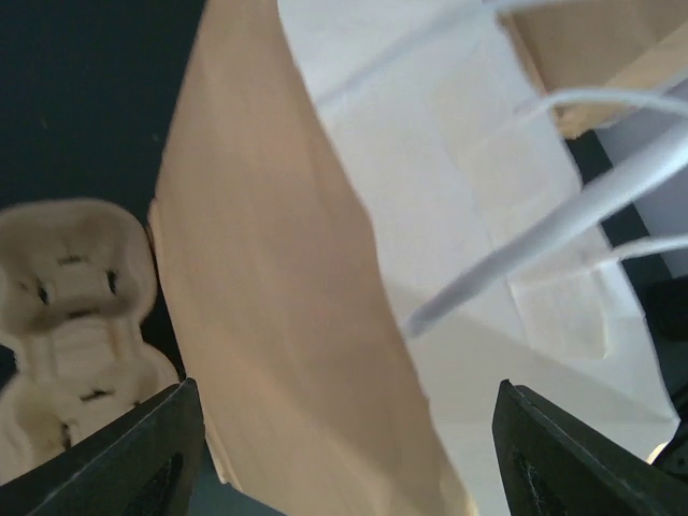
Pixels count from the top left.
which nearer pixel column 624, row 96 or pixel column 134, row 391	Pixel column 134, row 391
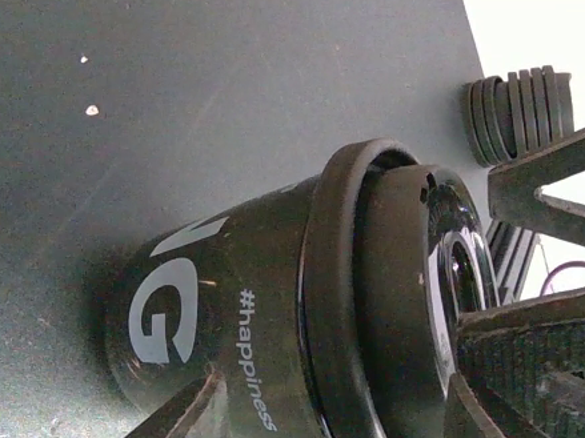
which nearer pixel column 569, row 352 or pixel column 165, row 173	Pixel column 569, row 352
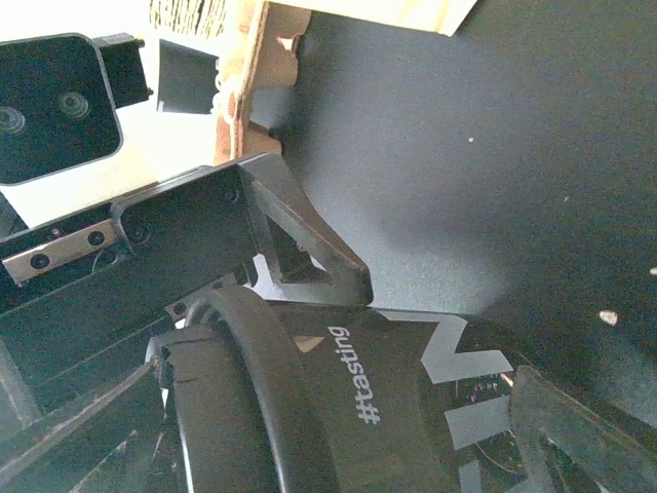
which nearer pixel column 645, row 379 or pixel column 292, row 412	Pixel column 292, row 412
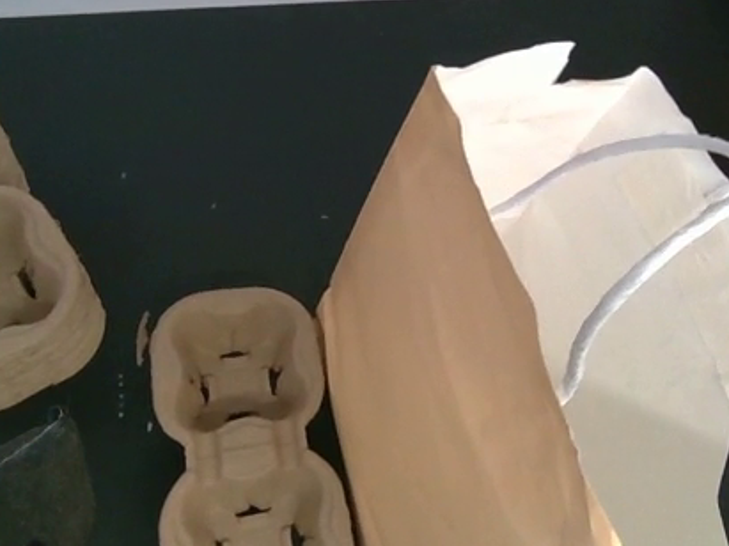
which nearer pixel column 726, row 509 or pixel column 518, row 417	Pixel column 726, row 509
